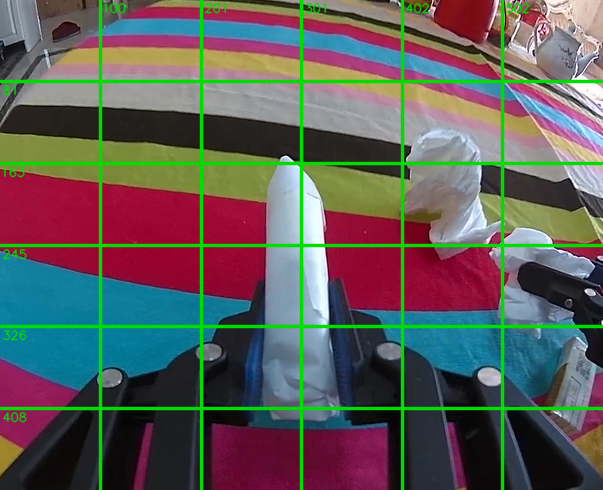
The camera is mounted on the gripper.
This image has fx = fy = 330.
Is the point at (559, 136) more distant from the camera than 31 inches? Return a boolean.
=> False
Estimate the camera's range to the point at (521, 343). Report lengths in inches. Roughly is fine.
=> 7
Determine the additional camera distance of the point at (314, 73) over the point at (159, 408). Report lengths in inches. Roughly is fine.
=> 10
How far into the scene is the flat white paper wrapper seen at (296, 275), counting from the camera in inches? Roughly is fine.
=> 4
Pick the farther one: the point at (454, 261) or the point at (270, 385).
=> point at (454, 261)
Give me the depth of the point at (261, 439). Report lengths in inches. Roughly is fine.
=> 5
